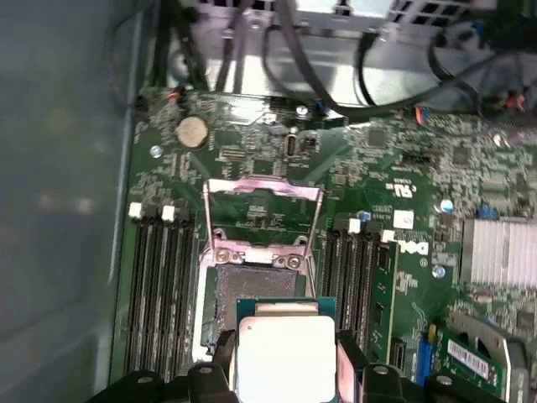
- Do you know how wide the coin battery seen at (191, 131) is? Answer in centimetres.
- 2.1cm.
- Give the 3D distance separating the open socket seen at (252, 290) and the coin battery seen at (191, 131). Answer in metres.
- 0.111m.
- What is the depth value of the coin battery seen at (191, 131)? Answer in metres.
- 0.217m.
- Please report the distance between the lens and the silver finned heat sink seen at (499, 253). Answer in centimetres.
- 21.2cm.
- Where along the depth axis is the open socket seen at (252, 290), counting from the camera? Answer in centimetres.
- 21.7cm.
